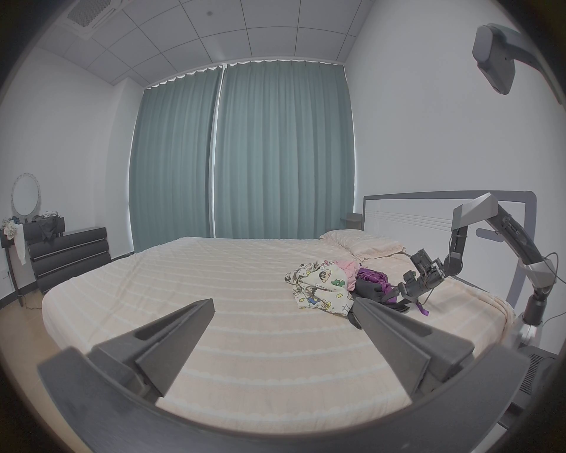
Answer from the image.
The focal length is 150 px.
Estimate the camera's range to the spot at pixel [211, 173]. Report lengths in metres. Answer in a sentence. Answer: The distance from the camera to the spot at pixel [211, 173] is 1.8 meters.
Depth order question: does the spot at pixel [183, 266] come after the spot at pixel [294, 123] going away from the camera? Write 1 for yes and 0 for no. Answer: 0
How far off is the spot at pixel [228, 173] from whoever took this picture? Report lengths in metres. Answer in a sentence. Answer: The distance between the lens and the spot at pixel [228, 173] is 1.8 meters.
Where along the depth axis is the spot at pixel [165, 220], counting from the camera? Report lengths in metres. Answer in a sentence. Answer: In camera coordinates, the spot at pixel [165, 220] has a depth of 1.9 meters.
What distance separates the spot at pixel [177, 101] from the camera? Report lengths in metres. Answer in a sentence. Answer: The spot at pixel [177, 101] sits 1.6 meters from the camera.
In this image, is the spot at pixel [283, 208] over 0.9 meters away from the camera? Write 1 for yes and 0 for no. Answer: 1
